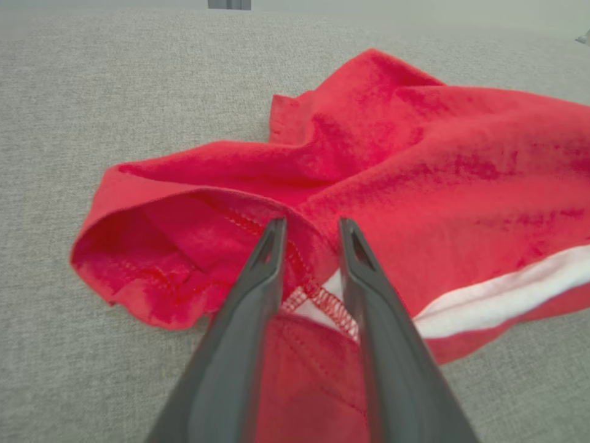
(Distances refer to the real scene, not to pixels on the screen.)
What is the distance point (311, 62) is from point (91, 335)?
0.223m

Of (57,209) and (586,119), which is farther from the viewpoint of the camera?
(57,209)

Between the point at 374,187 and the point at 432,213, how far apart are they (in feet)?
0.082

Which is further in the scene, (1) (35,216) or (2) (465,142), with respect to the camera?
(1) (35,216)

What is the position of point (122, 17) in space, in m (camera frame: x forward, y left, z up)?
(0.240, 0.144, 0.170)

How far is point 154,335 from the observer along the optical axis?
0.391 ft

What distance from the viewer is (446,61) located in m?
0.263

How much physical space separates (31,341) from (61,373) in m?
0.018

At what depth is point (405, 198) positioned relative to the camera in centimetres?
11.6

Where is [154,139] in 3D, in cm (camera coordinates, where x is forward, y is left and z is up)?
(16.7, 7.9, 4.6)

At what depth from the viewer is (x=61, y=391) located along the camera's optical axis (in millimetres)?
107

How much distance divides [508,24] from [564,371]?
2.853 feet

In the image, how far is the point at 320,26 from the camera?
0.884ft

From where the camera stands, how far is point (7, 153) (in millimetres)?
152

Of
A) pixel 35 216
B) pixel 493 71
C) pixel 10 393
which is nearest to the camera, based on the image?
pixel 10 393

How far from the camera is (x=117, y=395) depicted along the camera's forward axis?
0.109 meters

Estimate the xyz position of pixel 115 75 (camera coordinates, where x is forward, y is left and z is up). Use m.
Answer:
(0.193, 0.119, 0.096)

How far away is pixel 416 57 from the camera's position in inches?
10.12

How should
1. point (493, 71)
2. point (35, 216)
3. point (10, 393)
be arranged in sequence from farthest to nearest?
point (493, 71) → point (35, 216) → point (10, 393)

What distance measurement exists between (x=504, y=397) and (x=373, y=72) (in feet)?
0.506

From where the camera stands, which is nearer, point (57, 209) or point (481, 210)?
point (481, 210)

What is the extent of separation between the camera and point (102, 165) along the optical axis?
6.09 inches

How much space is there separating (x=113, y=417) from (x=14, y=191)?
11.6 cm
